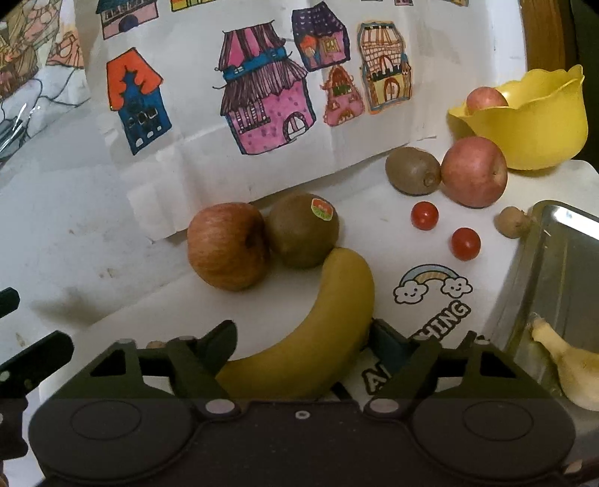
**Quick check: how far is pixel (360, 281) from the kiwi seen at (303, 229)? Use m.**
0.056 m.

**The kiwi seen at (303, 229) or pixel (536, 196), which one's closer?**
The kiwi seen at (303, 229).

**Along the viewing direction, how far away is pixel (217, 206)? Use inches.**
7.7 in.

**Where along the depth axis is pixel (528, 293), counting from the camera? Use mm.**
143 mm.

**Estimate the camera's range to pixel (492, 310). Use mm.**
154 mm.

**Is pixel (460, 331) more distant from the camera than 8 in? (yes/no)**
No.

